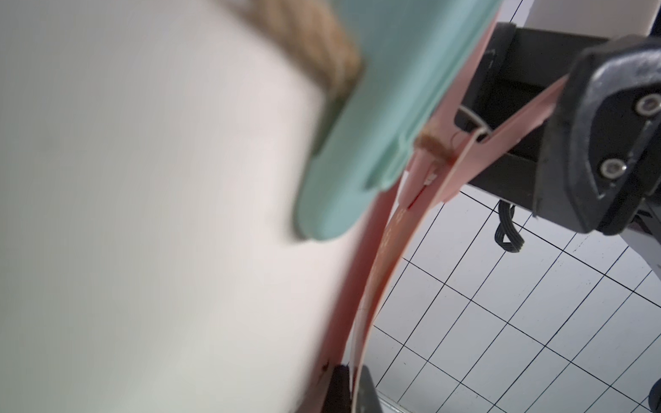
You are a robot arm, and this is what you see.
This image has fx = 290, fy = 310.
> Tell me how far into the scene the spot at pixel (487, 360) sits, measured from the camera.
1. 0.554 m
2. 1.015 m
1
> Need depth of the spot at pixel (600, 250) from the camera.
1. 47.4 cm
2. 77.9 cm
1
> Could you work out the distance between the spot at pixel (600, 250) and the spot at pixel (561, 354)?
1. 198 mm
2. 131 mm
1
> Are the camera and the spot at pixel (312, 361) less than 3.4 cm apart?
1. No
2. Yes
1
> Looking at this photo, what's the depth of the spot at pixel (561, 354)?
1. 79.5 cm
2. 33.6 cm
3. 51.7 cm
3
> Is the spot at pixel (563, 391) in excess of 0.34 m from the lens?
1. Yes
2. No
1
